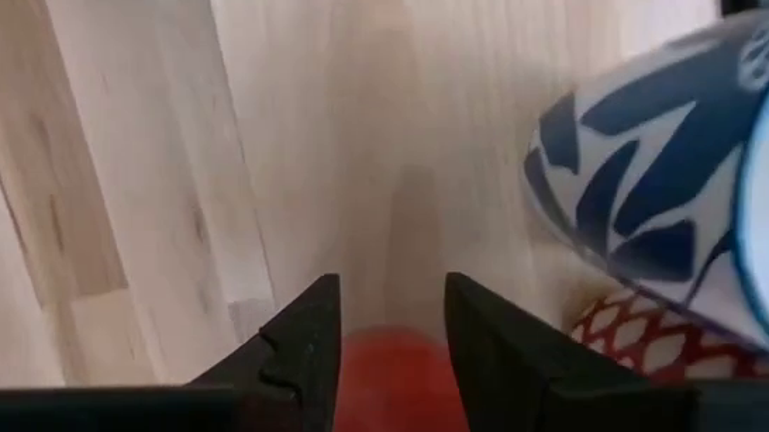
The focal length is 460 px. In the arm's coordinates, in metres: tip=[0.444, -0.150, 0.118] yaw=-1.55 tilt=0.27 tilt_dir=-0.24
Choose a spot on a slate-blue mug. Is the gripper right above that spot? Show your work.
Slate-blue mug: pixel (661, 159)
Going straight down, the gripper lands at: (368, 243)
Gap right in the picture ≈ 0.054 m
Gap up in the picture ≈ 0.032 m
Picture right, in the arm's axes = (cos(yaw), sin(yaw)) = (cos(-1.55), sin(-1.55)) = (0.021, -1.000)
Picture up, in the arm's axes = (-sin(yaw), cos(yaw)) = (1.000, 0.021)
Move = gap right × picture right + gap up × picture up = 0.054 × (0.021, -1.000) + 0.032 × (1.000, 0.021) = (0.033, -0.053) m
Goal = tip + move = (0.444, -0.150) + (0.033, -0.053) = (0.477, -0.203) m
Distance to move = √(0.033² + (-0.053)²) = 0.062 m
Lined up (within 0.02 m)? 0.062 ≥ 0.02, so no
